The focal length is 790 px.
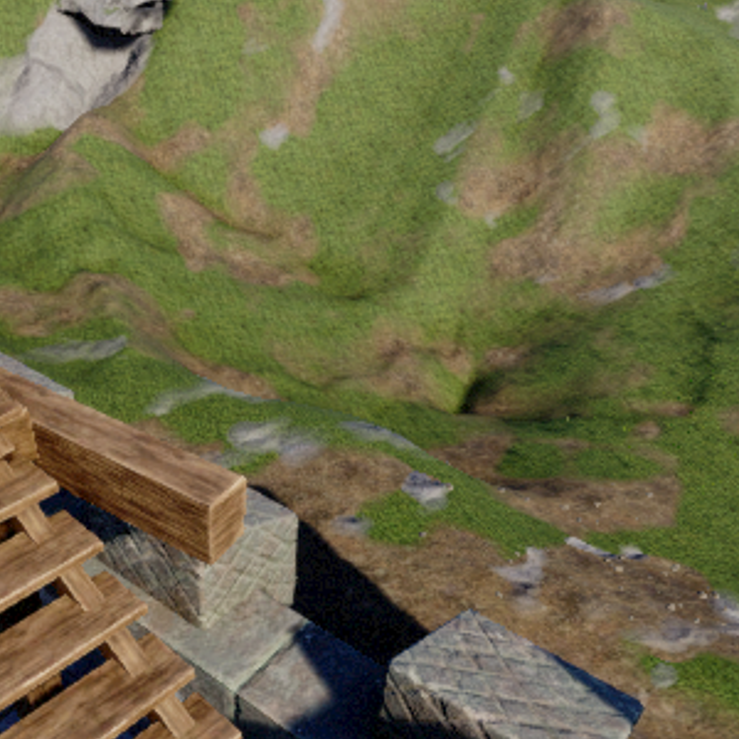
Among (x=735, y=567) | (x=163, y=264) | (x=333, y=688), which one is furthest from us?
(x=163, y=264)

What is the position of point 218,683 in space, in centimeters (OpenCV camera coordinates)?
(-117, 243, 564)

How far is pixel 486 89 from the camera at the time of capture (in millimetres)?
58328

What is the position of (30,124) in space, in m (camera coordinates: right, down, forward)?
(-21.93, -15.20, 51.54)

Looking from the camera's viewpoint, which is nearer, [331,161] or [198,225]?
[198,225]

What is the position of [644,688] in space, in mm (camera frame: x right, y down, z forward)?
(7289, 8730, 21371)

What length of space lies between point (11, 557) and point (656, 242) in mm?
51350

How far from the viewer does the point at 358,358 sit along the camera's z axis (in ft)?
144

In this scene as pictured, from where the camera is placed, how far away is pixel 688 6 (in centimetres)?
6612

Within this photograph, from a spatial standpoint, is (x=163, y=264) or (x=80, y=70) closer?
(x=163, y=264)

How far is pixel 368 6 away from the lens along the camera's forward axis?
61.5 meters

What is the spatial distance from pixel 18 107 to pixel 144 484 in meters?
55.3

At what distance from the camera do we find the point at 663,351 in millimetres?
43128

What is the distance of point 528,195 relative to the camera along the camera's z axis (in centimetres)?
5386

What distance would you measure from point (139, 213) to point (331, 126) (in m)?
16.0

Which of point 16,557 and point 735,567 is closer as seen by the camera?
point 16,557

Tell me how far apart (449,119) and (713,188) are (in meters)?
16.5

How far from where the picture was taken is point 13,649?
10.6 ft

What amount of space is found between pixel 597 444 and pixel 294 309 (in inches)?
707

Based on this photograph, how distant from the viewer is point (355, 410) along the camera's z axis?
39.1 meters

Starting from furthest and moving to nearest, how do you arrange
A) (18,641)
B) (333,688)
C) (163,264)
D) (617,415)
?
(163,264) → (617,415) → (333,688) → (18,641)

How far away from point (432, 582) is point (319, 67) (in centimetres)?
4367

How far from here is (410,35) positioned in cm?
6176
